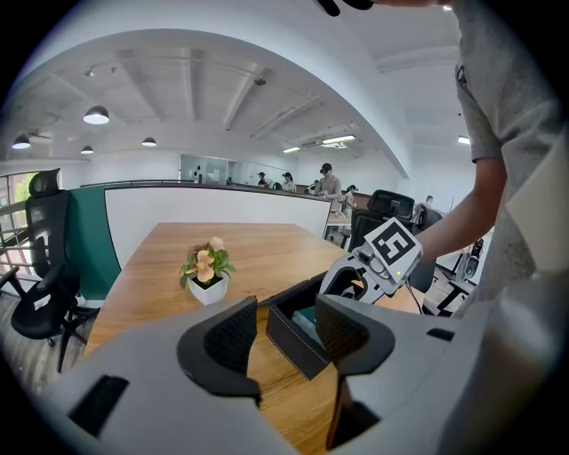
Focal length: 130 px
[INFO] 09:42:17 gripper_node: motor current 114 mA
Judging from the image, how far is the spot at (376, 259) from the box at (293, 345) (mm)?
The estimated distance from the box at (293, 345) to the spot at (376, 259) is 191 mm.
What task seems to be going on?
Handling a dark box on a table
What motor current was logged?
The logged motor current was 114 mA.
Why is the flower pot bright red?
The flower pot is actually white, not red.
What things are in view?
In view are a wooden table, a potted plant, a dark open box, grippers, office chairs, ceiling lamps and several people.
